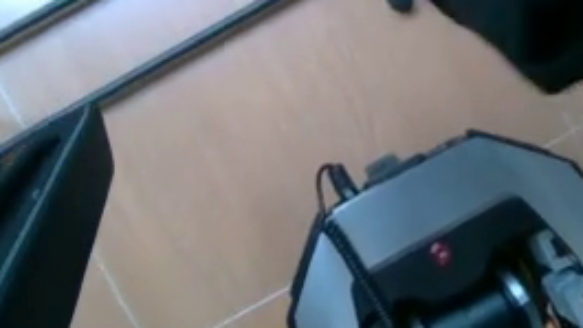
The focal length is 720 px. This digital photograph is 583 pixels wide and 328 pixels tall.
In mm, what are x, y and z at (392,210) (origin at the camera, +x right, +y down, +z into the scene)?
(142, 64, 988)

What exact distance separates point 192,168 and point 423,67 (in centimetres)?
42.5

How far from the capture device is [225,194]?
1.207 meters

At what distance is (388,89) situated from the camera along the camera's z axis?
121.3cm

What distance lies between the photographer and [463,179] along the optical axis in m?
0.987

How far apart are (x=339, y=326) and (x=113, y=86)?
533mm

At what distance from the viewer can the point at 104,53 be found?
1.177 metres

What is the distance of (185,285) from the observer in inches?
47.79

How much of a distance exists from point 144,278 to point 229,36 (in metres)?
0.427

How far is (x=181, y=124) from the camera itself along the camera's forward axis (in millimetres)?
1195

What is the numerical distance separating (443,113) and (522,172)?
0.796 ft

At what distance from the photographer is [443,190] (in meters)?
0.982

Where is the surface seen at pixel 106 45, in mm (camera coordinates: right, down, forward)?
(-296, -192, 1177)

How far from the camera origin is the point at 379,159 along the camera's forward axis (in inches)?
45.75

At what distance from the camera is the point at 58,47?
3.852 ft

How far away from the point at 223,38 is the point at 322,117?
0.687 ft

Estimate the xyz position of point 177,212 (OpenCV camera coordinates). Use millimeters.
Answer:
(-187, 81, 1205)
